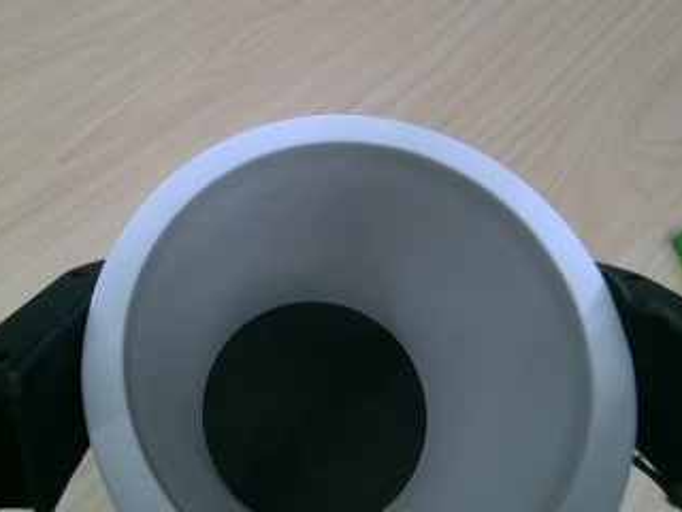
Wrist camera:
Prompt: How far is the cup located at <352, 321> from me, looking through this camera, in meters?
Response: 0.14

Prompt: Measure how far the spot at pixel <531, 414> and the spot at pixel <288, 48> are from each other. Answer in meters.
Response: 0.21

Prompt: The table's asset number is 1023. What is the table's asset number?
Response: The table's asset number is 1023.

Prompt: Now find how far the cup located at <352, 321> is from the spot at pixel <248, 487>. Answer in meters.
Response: 0.05

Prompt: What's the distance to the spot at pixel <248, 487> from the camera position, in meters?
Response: 0.12

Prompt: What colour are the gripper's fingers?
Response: The gripper's fingers are black.

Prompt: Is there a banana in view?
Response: No, there is no banana in view.

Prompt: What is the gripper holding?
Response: The gripper is holding a cup.

